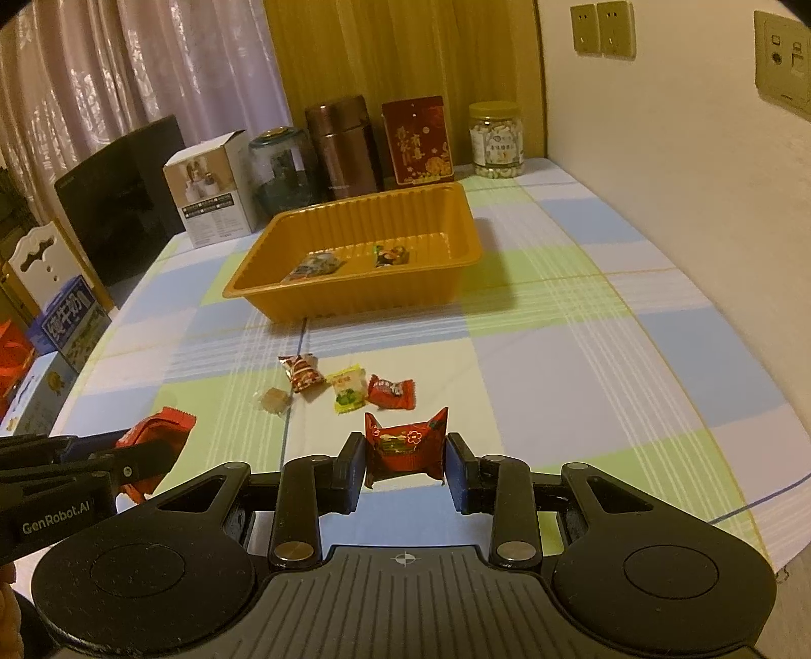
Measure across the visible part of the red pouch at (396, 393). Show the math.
Physical span: about 3.9 cm
Endpoints: (368, 390), (415, 396)
Span in pixels = sqrt((415 - 368)^2 + (396 - 390)^2) = 47 px
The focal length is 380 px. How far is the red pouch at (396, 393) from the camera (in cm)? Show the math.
Depth = focal length * physical span / span in pixels = 380 * 3.9 / 47 = 31.5 cm
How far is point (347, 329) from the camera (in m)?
0.39
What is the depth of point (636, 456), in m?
0.23
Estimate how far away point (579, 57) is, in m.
0.44
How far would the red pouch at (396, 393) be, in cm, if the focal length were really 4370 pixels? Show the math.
Depth = focal length * physical span / span in pixels = 4370 * 3.9 / 47 = 362.6 cm
